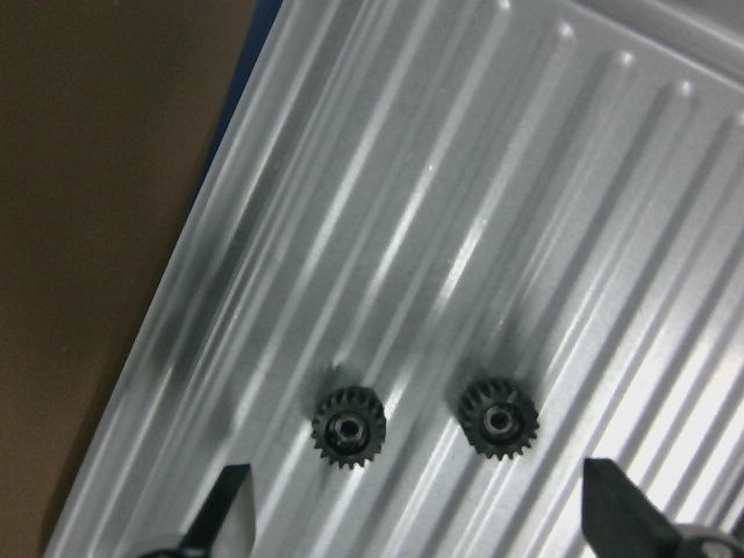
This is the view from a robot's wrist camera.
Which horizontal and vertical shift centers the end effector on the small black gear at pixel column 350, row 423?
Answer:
Correction is 19 mm left and 16 mm up.
